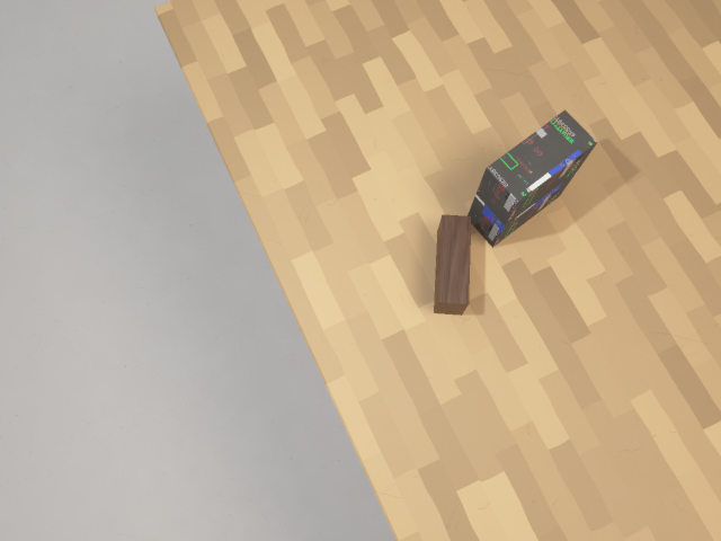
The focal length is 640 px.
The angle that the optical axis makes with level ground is 73°.
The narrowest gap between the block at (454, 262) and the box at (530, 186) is 1 cm.
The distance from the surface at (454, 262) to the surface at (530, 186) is 10 cm.
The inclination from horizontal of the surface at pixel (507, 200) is 89°.
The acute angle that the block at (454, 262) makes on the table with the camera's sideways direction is 86°.
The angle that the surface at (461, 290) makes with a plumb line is 90°.
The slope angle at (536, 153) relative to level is 0°.
